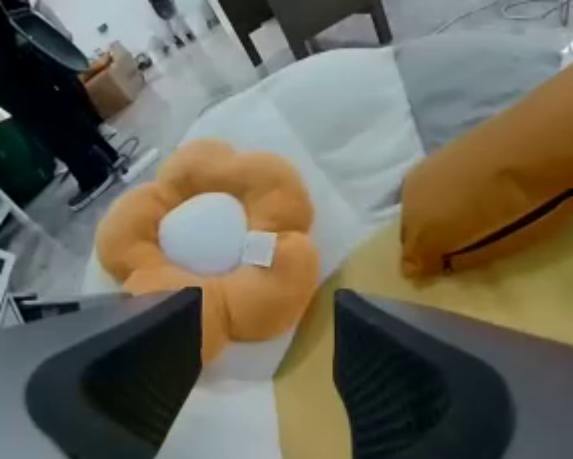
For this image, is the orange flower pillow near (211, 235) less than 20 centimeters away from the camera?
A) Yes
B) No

B

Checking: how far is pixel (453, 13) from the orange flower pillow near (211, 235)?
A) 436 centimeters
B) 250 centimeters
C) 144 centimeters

C

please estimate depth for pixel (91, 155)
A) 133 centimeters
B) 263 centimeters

A

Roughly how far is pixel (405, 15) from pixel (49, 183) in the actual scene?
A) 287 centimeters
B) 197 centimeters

A

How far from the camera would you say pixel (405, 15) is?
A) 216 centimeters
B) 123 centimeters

B

